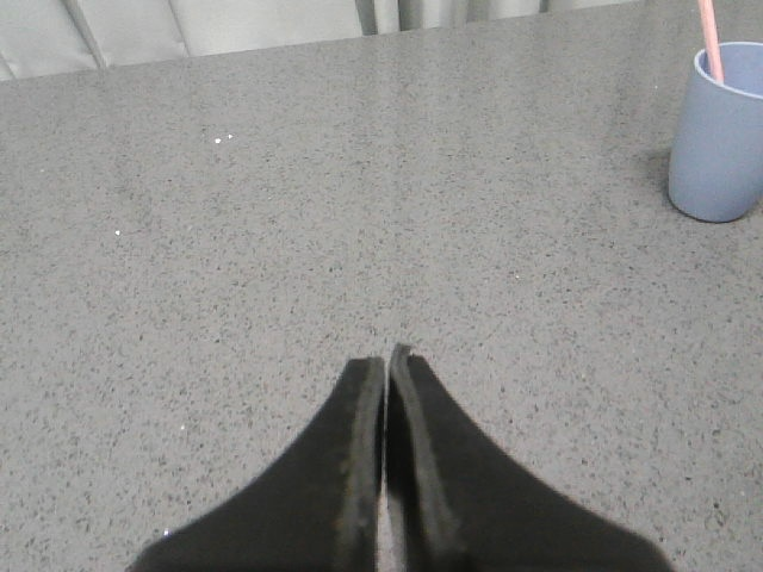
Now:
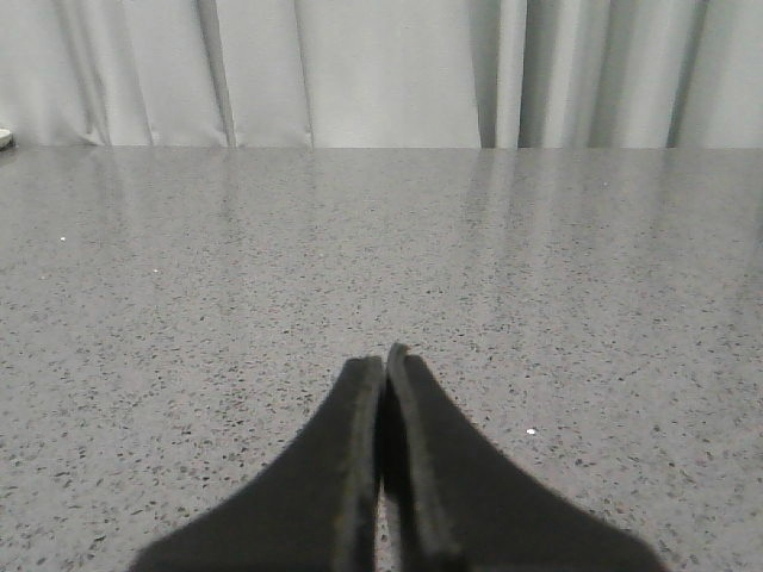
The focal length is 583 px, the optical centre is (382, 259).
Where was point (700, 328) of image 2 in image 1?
[542, 276]
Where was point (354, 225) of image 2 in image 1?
[253, 185]
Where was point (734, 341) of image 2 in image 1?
[566, 286]
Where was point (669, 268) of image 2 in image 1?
[525, 204]
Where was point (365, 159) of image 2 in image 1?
[248, 71]
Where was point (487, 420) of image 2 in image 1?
hidden
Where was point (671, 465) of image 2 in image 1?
[510, 423]
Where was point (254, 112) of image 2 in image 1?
[117, 29]
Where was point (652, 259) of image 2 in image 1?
[513, 194]
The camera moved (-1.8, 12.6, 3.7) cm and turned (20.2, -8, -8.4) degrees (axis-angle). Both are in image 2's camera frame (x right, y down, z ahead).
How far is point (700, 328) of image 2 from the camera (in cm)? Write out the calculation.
Same point in image 1: (542, 276)
Lens distortion: small
With the camera's turn undone = (542, 276) rotated by (-20.2, 8, 8.4) degrees = (631, 534)
Parallax in y = 534 − 328 = 206 px
Pixels from centre = 534 − 259 = 275 px
Depth = (focal length × move down − pixels from centre × move ahead) ÷ parallax = (583 × 12.6 − 275 × 3.7) ÷ 206 = (7345.8 − 1017.5) ÷ 206 = 6328.3 ÷ 206 = 30.7 cm
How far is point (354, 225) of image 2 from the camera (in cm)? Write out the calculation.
Same point in image 1: (253, 185)
Lens distortion: small
With the camera's turn undone = (253, 185) rotated by (-20.2, 8, 8.4) degrees = (333, 380)
Parallax in y = 380 − 225 = 155 px
Pixels from centre = 380 − 259 = 121 px
Depth = (focal length × move down − pixels from centre × move ahead) ÷ parallax = (583 × 12.6 − 121 × 3.7) ÷ 155 = (7345.8 − 447.7) ÷ 155 = 6898.1 ÷ 155 = 44.5 cm
